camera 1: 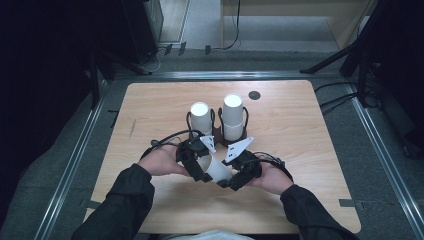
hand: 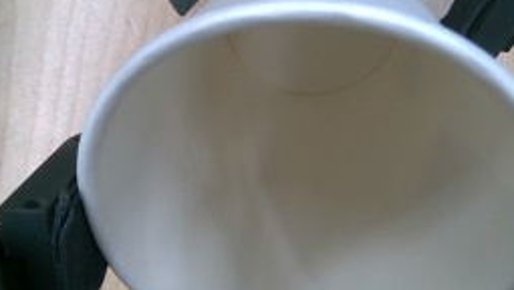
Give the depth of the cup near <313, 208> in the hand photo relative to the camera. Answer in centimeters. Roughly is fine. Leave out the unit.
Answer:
10
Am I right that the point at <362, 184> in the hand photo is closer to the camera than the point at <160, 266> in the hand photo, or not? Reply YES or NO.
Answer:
NO.
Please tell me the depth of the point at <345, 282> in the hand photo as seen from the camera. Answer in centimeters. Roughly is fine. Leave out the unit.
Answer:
9
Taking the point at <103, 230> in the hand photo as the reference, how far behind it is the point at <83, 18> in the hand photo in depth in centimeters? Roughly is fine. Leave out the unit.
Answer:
9
